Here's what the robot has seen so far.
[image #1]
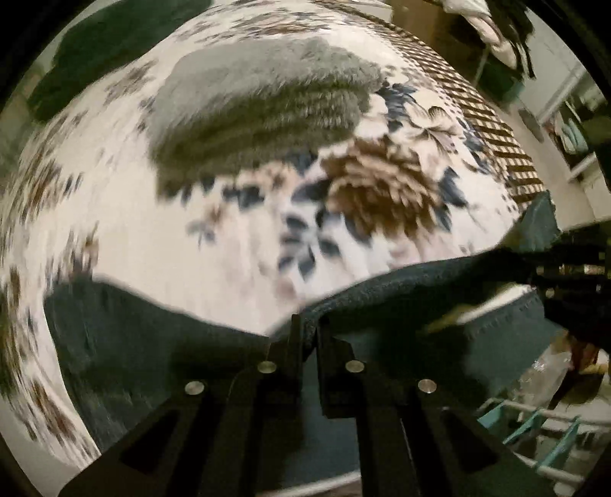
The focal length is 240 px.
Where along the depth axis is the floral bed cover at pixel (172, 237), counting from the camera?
27.1 cm

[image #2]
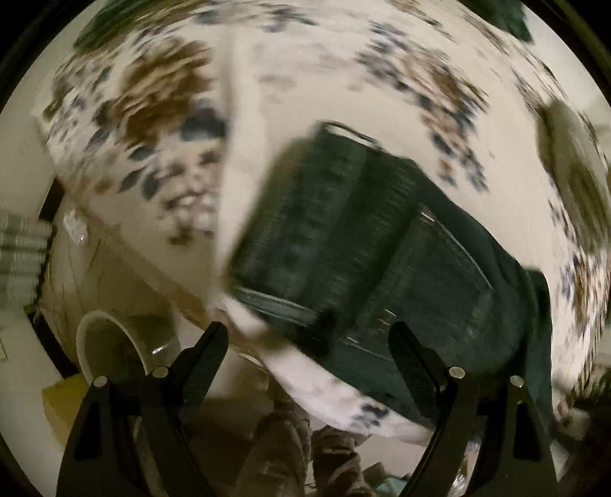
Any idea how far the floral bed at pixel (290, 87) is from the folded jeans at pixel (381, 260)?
16.5 cm

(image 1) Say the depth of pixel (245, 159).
27.6 cm

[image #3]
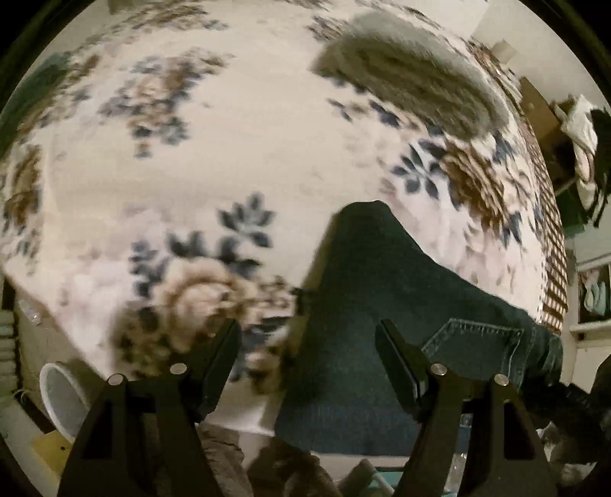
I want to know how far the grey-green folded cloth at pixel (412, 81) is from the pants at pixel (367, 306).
30.3 cm

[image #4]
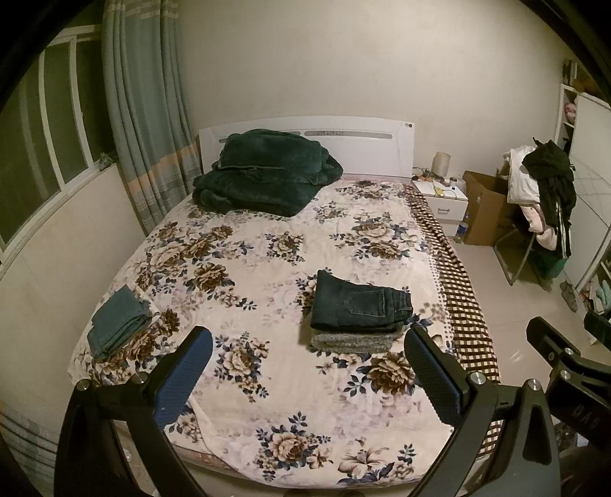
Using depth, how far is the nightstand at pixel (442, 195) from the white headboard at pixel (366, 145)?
72.2 cm

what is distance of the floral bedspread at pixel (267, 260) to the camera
100.6 cm

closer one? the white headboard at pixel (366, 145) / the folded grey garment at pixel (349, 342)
The folded grey garment

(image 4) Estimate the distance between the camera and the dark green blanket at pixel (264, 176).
133.1 cm

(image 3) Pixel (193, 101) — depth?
22.1 cm

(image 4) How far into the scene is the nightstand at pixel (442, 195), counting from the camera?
157.0 cm

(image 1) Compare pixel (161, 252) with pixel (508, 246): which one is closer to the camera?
Pixel (508, 246)

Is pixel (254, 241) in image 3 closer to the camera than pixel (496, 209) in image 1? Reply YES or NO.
YES

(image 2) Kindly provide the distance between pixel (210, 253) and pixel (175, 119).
13.2 cm

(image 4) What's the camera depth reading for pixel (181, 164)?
163.3 cm

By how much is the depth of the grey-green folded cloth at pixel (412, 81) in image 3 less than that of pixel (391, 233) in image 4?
90.6 cm

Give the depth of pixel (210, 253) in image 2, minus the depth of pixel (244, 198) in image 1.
-13.1 cm

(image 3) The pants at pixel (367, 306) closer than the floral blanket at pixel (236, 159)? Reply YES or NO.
YES

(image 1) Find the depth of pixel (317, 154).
30.1 cm

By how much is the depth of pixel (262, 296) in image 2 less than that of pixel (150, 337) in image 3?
2.9 cm

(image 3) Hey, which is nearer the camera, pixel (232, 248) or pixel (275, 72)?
Pixel (232, 248)

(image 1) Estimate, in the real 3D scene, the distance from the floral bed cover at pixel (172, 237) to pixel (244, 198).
11.0 cm

